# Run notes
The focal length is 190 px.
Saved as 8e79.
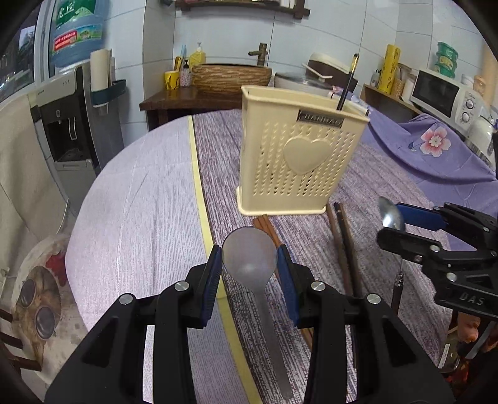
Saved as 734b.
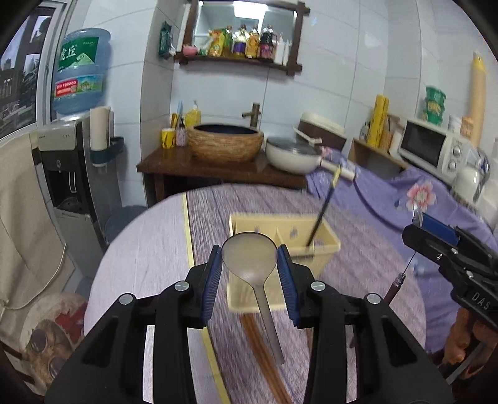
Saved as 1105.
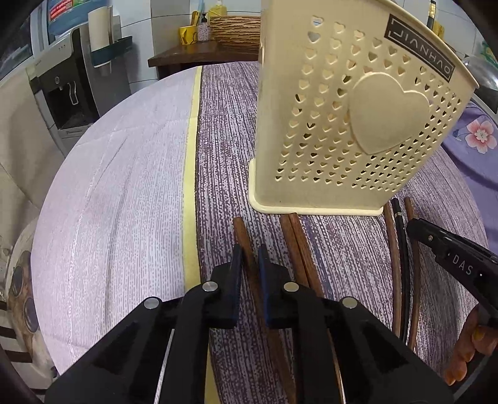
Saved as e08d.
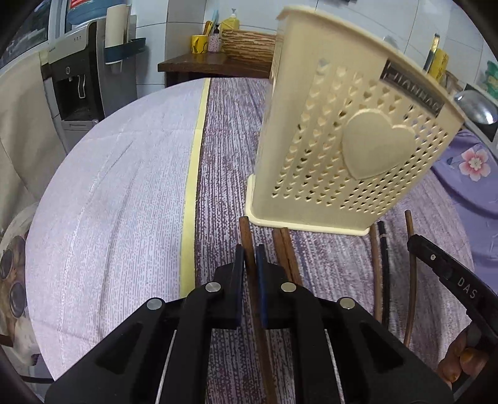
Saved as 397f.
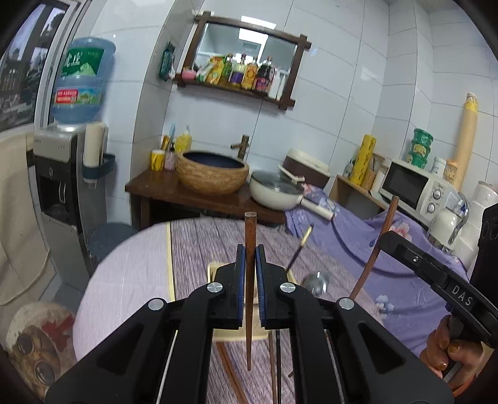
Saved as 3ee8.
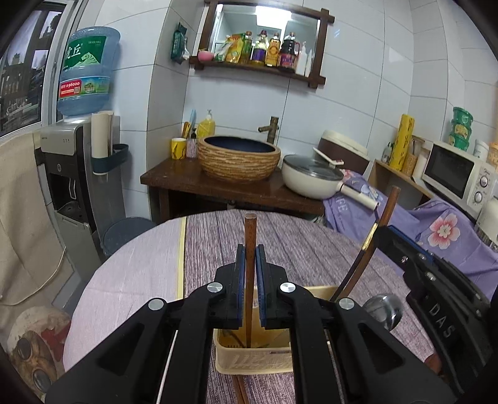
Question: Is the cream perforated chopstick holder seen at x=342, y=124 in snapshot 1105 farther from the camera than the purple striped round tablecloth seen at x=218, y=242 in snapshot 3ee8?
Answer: no

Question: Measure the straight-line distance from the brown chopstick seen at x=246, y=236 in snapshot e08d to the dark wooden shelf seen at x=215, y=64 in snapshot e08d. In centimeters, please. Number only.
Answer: 67

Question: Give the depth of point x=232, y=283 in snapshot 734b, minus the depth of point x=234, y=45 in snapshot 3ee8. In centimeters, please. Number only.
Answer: -51

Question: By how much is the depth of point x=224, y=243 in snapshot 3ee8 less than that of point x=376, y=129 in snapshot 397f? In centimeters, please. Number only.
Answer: 71

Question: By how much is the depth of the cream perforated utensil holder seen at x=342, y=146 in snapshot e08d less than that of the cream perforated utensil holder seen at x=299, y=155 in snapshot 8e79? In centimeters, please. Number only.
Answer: 10

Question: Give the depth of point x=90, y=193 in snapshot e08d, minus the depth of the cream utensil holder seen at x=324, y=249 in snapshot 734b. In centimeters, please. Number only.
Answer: -7

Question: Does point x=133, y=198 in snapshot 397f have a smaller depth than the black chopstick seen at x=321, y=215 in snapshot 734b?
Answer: no

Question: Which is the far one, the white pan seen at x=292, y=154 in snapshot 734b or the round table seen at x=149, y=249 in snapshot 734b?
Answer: white pan

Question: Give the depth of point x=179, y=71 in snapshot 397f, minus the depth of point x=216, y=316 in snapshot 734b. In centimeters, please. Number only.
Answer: 67

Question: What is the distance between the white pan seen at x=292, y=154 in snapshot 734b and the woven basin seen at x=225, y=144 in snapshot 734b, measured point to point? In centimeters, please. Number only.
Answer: 29

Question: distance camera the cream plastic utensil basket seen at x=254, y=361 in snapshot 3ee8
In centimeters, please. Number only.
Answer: 14

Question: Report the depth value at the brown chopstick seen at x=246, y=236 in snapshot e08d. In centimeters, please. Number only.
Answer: 15

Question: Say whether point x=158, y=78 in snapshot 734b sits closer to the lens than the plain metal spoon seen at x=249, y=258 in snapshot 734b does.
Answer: no

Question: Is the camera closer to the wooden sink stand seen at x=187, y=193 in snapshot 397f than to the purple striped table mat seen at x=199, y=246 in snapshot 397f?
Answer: no

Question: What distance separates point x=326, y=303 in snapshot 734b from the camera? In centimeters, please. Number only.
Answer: 6

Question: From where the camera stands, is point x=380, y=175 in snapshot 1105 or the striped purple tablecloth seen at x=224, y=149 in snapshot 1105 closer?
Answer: point x=380, y=175 in snapshot 1105

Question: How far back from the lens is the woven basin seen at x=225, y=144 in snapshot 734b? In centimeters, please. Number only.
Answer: 78

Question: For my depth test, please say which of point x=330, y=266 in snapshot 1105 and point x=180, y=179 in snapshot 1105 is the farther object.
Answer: point x=180, y=179 in snapshot 1105

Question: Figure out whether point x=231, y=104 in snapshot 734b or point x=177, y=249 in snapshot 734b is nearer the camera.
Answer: point x=177, y=249 in snapshot 734b

